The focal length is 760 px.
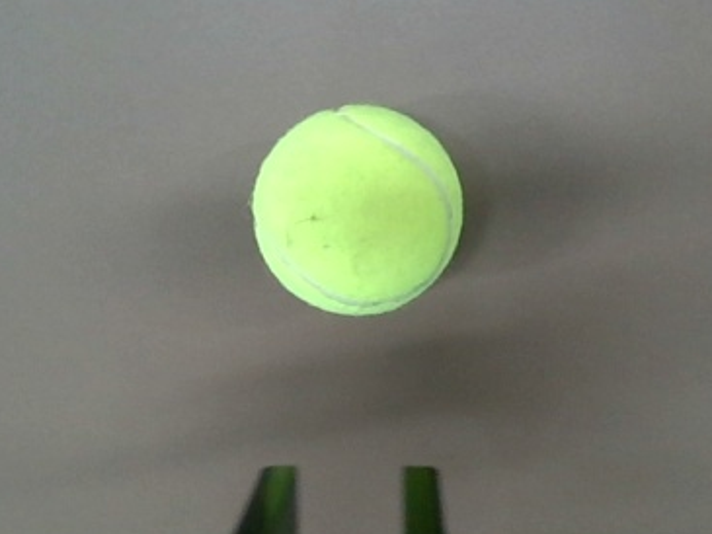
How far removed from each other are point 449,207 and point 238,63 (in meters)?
0.092

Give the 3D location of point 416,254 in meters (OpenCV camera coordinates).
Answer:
(0.018, -0.004, 0.222)

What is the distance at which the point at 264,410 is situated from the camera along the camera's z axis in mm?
297

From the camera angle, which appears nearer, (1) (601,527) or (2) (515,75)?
(2) (515,75)

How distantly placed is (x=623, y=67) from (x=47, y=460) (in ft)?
0.872

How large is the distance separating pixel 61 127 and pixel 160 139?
0.118 feet

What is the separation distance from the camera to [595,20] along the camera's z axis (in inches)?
9.50

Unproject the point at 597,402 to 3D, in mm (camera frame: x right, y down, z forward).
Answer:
(91, 51, 282)

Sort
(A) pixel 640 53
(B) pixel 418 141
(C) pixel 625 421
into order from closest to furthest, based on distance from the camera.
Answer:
(B) pixel 418 141
(A) pixel 640 53
(C) pixel 625 421

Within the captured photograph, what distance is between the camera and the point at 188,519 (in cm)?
31.5

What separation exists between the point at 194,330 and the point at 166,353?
15 mm

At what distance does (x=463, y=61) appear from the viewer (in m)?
0.250

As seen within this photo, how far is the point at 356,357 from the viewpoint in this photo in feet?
0.939

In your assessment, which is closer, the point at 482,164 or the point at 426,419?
the point at 482,164

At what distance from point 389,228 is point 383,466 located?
0.397 ft

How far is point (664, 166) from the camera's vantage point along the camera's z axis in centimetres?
25.3

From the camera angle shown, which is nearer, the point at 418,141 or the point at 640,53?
the point at 418,141

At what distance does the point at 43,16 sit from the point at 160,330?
11.9cm

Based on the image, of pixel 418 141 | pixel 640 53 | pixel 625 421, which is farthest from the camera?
pixel 625 421

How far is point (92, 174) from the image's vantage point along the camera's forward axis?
0.902 ft

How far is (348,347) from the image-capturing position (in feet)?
0.937

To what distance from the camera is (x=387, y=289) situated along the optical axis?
22.7 cm

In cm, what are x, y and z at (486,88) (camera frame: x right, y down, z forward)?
(4.4, -6.1, 25.2)
